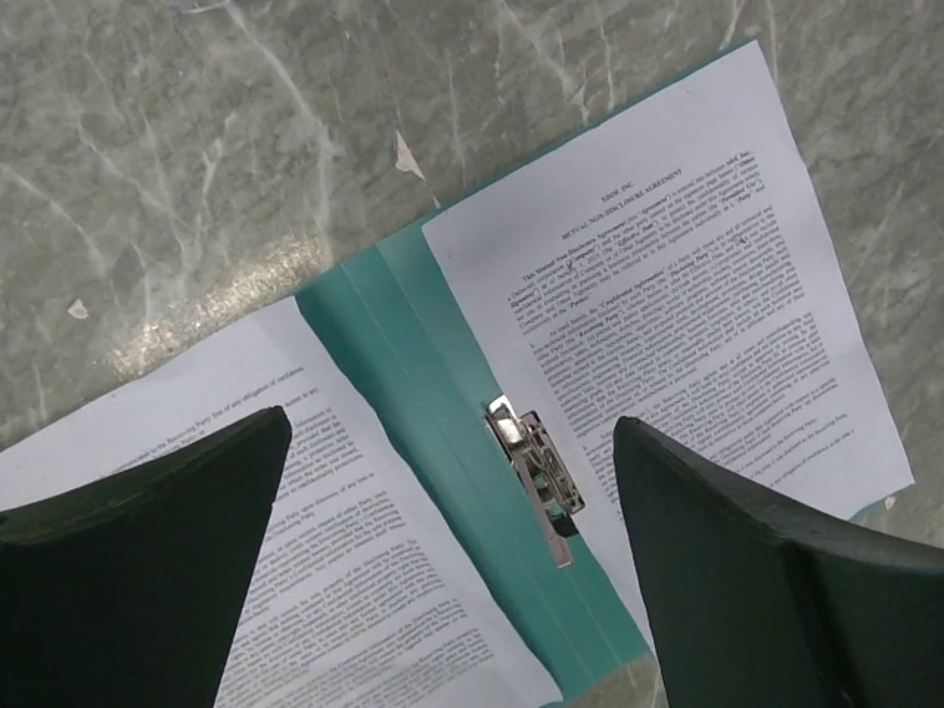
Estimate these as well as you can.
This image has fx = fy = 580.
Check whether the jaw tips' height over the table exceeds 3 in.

Yep

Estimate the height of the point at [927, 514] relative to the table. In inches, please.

Its height is 0.0 in.

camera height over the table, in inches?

It's 12.0 in up.

